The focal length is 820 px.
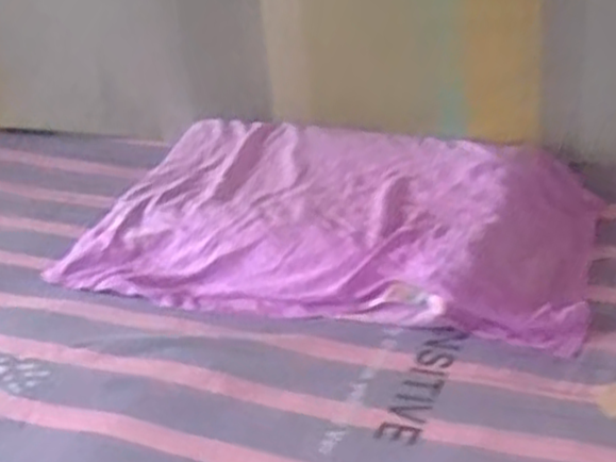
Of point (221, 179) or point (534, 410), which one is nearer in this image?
point (534, 410)

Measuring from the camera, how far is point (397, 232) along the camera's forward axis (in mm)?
1062

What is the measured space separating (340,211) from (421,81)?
0.390 m

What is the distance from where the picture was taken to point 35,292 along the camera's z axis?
3.773ft

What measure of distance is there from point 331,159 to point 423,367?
37.4 centimetres

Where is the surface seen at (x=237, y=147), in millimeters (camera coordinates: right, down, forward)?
(-107, -128, 1257)

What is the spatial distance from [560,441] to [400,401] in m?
0.173

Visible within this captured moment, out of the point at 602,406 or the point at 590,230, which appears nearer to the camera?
the point at 602,406

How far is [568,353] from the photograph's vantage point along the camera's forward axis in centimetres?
92.3

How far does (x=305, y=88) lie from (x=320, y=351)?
0.610 metres

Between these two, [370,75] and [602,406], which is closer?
[602,406]

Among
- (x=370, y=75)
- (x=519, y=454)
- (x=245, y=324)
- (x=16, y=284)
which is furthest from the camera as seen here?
(x=370, y=75)

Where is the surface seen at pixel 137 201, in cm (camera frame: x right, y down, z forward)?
(-24.4, -4.2, 118.7)

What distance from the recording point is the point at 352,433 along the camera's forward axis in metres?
0.858

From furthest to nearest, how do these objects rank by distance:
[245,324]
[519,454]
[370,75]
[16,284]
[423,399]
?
[370,75]
[16,284]
[245,324]
[423,399]
[519,454]

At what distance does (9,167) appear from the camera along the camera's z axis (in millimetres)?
1508

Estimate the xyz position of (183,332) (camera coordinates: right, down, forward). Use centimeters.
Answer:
(-15.5, 12.6, 102.5)

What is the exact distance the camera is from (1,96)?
158.9 cm

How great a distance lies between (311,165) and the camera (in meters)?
1.194

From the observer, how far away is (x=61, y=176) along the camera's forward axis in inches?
56.90

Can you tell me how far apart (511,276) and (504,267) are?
1.3 cm

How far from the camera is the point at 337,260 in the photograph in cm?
103.7

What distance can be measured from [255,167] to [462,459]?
549 millimetres
